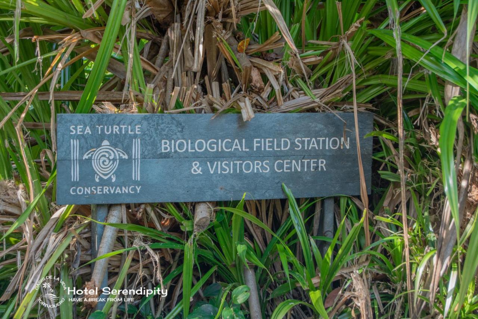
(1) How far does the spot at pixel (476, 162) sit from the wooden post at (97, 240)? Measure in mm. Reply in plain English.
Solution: The segment joining the wooden post at (97, 240) and the spot at pixel (476, 162) has a length of 1444 mm.
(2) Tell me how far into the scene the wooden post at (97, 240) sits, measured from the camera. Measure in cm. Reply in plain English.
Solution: The camera is separated from the wooden post at (97, 240) by 197.8 cm.
